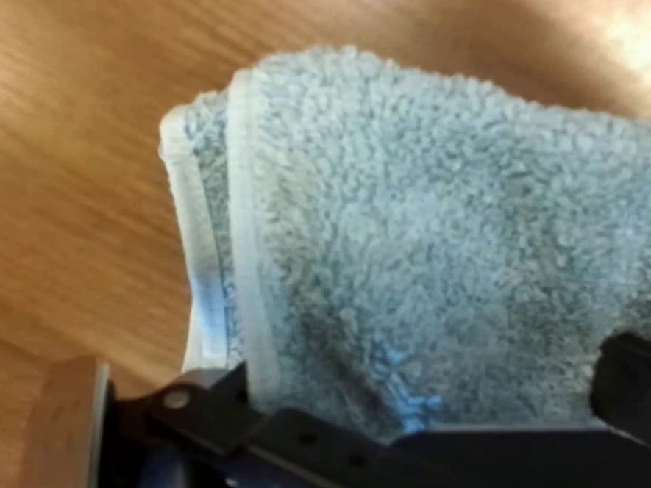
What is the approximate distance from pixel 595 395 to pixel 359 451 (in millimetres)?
72

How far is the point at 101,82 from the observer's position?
14.3cm

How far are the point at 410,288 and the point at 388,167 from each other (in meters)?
0.027

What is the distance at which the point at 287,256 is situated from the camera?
0.382ft

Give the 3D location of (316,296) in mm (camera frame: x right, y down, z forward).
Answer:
(-2, 12, 118)

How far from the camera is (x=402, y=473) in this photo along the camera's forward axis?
7.5cm

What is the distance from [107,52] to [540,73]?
0.107 metres

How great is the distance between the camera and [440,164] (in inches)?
4.53

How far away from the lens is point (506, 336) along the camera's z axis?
122 millimetres

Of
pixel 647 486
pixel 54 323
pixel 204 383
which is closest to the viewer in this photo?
pixel 647 486

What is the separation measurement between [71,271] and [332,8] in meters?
0.099

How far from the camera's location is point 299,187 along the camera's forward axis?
115 mm

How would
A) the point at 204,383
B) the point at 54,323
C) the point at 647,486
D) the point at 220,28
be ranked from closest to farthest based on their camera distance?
the point at 647,486
the point at 204,383
the point at 220,28
the point at 54,323

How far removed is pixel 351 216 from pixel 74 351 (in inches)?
3.77

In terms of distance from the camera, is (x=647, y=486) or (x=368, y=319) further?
(x=368, y=319)

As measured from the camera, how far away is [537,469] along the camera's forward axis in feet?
0.270

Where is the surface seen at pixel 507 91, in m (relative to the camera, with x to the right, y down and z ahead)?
(0.043, -0.036, 0.126)

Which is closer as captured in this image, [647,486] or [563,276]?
[647,486]

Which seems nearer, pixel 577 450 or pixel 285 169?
pixel 577 450

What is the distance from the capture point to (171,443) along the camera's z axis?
9.5cm

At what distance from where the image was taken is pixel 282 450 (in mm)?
84

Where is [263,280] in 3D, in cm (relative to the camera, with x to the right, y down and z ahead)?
(-1.3, 0.8, 11.6)
